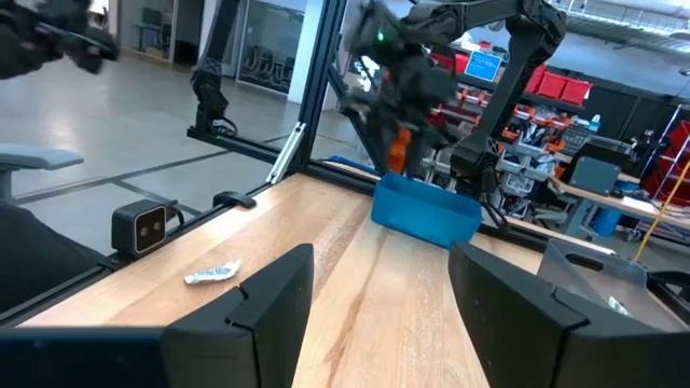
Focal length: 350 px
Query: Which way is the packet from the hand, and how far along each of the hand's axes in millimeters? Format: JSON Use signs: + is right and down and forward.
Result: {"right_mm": -153, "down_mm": 150, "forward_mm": 215}
